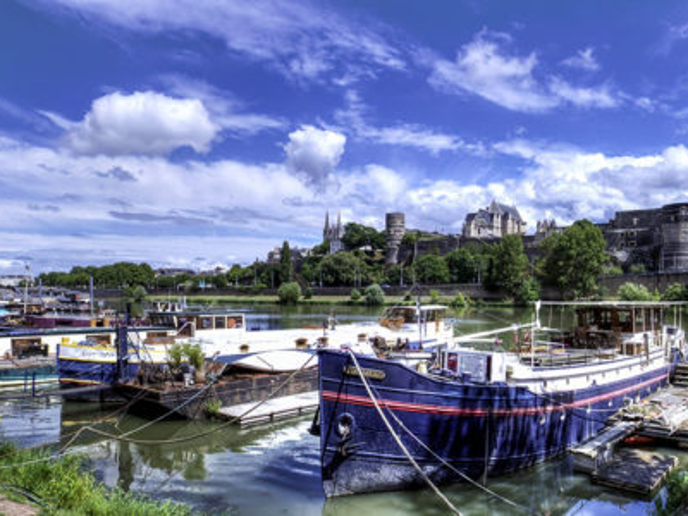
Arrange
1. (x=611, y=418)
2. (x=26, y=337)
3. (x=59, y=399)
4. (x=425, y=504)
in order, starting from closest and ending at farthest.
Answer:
1. (x=425, y=504)
2. (x=611, y=418)
3. (x=59, y=399)
4. (x=26, y=337)

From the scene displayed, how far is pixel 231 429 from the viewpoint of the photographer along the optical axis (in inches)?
652

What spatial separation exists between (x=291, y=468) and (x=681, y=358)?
18793 millimetres

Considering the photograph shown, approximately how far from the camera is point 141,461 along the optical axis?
14316 millimetres

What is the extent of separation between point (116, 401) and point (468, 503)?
13.0 metres

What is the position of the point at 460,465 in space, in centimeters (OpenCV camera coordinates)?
(259, 461, 1225)

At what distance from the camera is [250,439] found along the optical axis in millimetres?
15917

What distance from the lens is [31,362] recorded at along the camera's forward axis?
941 inches

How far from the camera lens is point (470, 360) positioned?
13418 mm

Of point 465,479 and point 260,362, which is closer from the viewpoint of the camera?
point 465,479

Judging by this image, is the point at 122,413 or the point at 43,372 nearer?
the point at 122,413

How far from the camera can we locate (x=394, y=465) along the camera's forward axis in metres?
11.7

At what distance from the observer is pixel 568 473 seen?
13.5 meters

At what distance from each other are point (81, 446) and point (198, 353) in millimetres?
4335

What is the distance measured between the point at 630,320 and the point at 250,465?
45.8 feet

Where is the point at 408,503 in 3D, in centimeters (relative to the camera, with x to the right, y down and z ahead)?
(137, 518, 1166)

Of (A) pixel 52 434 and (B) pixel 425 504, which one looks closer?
(B) pixel 425 504

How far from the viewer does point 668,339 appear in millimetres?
21662

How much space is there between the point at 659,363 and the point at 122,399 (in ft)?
61.4

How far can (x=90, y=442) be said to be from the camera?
15576 mm

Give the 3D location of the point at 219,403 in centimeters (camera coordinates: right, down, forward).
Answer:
(-391, 457, 1753)

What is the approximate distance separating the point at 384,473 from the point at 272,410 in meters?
6.73

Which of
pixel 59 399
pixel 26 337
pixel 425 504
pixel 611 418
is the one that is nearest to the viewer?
pixel 425 504
